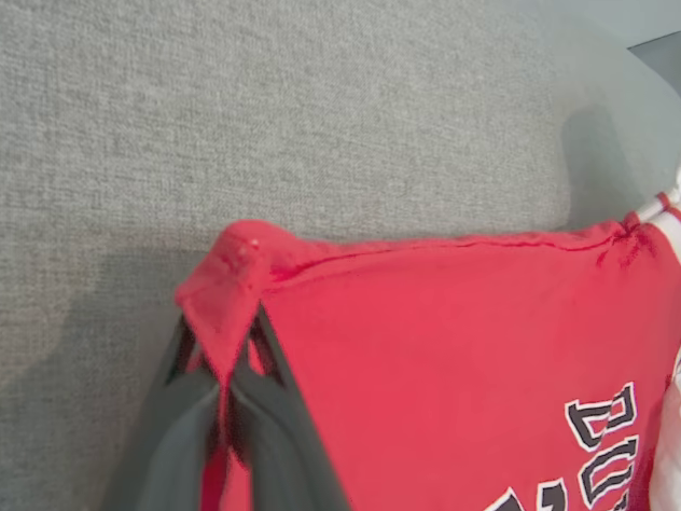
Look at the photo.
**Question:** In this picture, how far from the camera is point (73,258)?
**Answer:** 4.3 inches.

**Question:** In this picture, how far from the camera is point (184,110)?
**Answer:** 5.5 inches.

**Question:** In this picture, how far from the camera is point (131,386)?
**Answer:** 4.6 inches.

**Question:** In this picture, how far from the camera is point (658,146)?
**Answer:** 19.3 inches.

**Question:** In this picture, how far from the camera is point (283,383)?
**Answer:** 3.2 inches.

